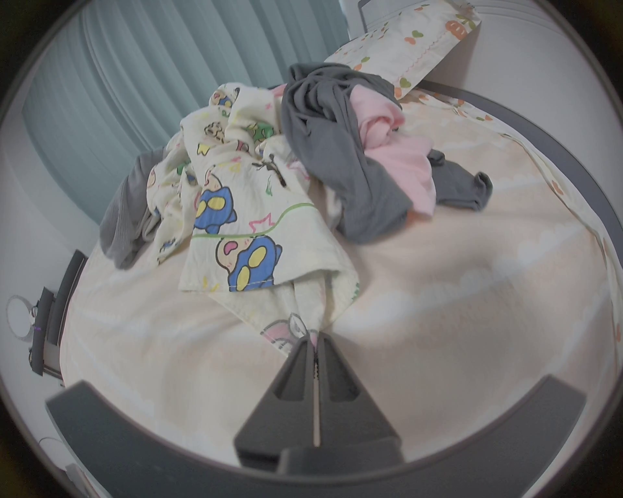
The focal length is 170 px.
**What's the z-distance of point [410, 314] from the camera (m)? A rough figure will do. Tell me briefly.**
The camera is 0.07 m from point [410, 314].

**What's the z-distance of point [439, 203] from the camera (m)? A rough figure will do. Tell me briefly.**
The camera is 0.11 m from point [439, 203].

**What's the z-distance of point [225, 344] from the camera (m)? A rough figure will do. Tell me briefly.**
The camera is 0.09 m from point [225, 344].

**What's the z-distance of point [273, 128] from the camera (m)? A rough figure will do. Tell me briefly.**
The camera is 0.16 m from point [273, 128].

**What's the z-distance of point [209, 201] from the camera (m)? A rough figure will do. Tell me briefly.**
The camera is 0.11 m from point [209, 201].

